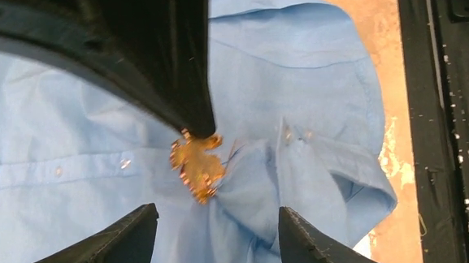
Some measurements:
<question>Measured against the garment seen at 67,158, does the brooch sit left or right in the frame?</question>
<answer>Right.</answer>
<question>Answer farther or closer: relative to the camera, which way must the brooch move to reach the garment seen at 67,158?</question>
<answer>Farther.</answer>
